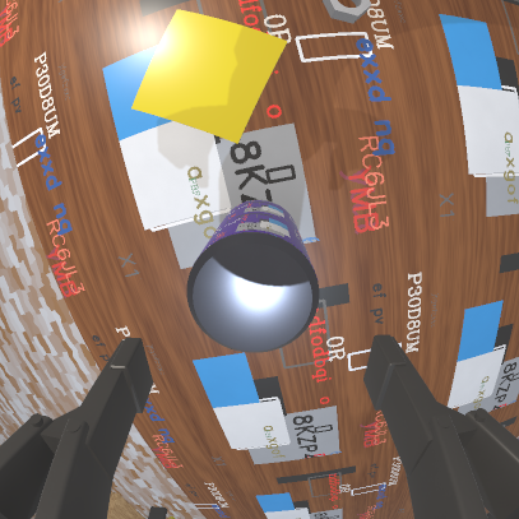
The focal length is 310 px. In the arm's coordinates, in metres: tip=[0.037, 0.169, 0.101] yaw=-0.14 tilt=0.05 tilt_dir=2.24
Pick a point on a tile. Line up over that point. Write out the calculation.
Tile: at (208, 74)
Where the gripper would land: (260, 318)
Gap right in the image ≈ -0.042 m
Gap up in the image ≈ 0.148 m
Image right, in the arm's axes = (cos(yaw), sin(yaw)) = (cos(-0.14), sin(-0.14)) = (0.990, -0.140)
Image up, in the arm's axes = (-sin(yaw), cos(yaw)) = (0.140, 0.990)
Move = gap right × image right + gap up × image up = -0.042 × (0.990, -0.140) + 0.148 × (0.140, 0.990) = (-0.021, 0.152) m
Goal = tip + move = (0.037, 0.169) + (-0.021, 0.152) = (0.016, 0.321) m
Distance to move = √((-0.021)² + 0.152²) = 0.153 m
Lined up before the move (within 0.02 m)? 0.153 ≥ 0.02, so no
